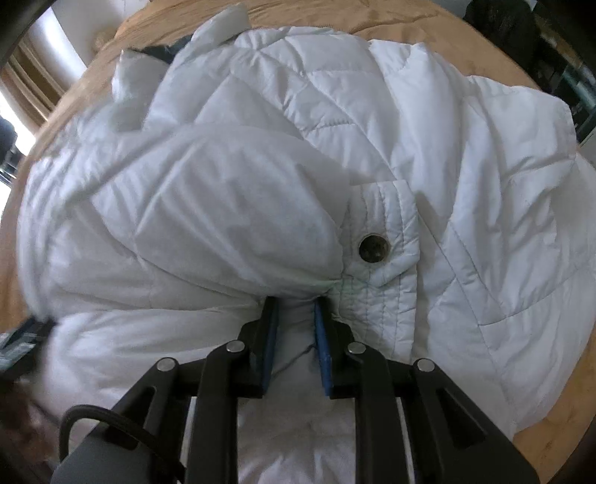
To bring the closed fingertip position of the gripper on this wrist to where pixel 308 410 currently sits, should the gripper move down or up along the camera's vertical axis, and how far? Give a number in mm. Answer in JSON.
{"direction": "down", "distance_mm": 36}

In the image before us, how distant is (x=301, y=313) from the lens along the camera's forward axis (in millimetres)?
110

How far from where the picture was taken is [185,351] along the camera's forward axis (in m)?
0.091

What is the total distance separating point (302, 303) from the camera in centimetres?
11.2

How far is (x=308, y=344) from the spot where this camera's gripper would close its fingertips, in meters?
0.033

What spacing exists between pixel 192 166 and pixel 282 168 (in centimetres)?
4.5

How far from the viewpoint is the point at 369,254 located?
0.351 feet

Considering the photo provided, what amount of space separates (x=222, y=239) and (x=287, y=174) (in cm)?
4.0

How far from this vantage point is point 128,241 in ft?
0.341

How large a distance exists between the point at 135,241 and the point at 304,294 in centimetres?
9.4

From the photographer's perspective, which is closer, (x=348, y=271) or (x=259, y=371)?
(x=259, y=371)

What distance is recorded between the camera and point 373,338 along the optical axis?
10.1 centimetres

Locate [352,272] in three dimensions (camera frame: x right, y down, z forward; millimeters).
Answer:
(31, 14, 109)

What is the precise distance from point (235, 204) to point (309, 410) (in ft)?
0.321

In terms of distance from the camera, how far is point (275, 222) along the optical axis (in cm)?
9.8

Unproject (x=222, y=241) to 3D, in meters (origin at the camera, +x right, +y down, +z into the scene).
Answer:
(-0.030, -0.001, 0.098)

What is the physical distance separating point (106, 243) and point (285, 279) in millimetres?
111

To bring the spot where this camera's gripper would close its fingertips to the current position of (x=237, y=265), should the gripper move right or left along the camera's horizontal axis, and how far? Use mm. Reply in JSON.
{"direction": "left", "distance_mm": 25}

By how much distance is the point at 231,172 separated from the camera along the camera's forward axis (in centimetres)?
9.8

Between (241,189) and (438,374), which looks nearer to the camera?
(438,374)

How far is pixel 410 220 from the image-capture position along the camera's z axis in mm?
103

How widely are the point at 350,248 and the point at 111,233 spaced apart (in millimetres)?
139

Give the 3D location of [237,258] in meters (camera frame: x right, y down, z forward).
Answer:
(-0.023, 0.007, 0.099)

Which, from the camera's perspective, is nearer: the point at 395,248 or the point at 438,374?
the point at 438,374

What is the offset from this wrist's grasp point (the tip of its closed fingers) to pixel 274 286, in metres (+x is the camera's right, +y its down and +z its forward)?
(-0.008, -0.017, -0.025)
